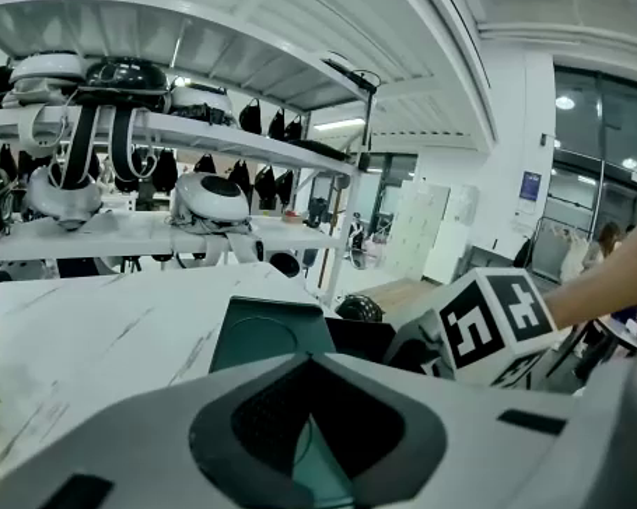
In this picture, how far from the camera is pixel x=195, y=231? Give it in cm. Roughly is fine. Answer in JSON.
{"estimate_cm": 76}

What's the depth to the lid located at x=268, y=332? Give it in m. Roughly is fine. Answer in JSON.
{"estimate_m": 0.25}

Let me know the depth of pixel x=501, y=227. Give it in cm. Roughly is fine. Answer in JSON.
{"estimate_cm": 291}

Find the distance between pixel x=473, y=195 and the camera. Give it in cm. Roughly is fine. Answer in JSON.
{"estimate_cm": 300}

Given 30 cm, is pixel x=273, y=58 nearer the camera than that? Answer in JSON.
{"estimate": false}

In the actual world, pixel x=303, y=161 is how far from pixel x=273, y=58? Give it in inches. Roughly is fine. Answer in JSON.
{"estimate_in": 20}

